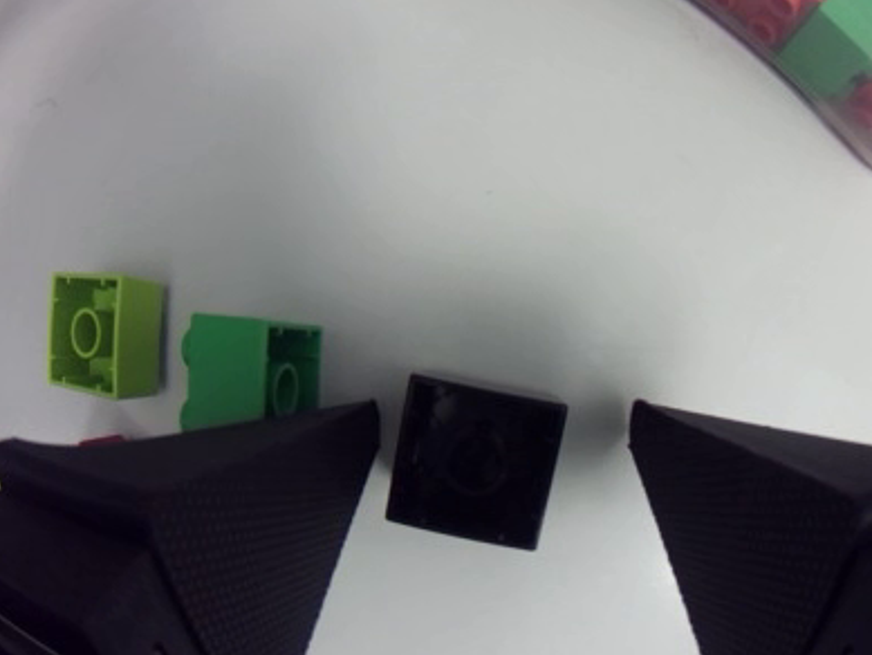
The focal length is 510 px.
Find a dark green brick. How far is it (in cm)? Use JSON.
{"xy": [256, 373], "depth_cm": 8.9}
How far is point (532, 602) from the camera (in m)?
0.11
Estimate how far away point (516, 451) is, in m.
0.10
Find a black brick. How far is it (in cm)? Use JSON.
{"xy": [476, 456], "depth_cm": 9.7}
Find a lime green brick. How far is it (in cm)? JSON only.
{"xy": [108, 330], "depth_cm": 10.4}
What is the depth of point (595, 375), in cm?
12.0
